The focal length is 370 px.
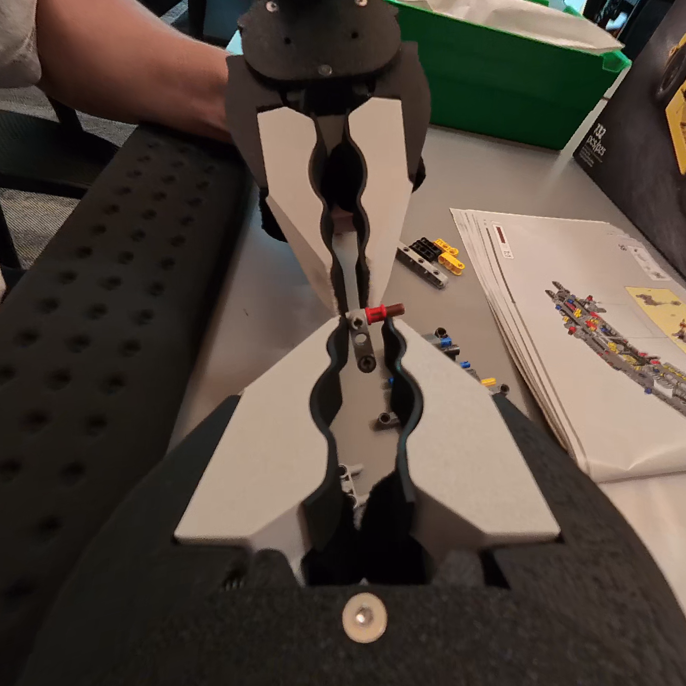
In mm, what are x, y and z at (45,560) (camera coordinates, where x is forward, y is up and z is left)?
(144, -82, 109)

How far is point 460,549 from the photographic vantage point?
2.43 inches

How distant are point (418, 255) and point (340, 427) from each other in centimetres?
16.1

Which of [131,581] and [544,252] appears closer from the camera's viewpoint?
[131,581]

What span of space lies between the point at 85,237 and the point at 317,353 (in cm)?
20.9

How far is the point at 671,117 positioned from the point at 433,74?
0.807 ft

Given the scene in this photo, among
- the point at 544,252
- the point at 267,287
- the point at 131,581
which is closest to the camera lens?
the point at 131,581

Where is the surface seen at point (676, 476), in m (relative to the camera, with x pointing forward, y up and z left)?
(0.212, -0.084, -0.210)

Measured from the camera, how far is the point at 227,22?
1.12 m

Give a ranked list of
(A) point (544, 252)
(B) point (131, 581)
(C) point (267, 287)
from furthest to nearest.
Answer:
(A) point (544, 252)
(C) point (267, 287)
(B) point (131, 581)

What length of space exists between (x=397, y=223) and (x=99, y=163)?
1.059 ft

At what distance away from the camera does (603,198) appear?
42.4cm

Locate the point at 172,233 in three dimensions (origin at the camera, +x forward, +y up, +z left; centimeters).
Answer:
(25.7, 6.9, 10.9)

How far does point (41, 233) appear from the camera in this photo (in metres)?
1.20

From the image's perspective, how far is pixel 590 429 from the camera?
0.704ft

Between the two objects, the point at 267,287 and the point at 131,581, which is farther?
the point at 267,287

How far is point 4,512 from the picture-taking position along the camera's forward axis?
151mm

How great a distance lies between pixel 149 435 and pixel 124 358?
4.3cm

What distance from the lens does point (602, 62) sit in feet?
1.29

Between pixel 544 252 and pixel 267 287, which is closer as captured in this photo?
pixel 267 287

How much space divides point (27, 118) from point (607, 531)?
1.679 feet

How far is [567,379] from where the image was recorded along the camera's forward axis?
242 mm

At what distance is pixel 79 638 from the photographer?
0.05m
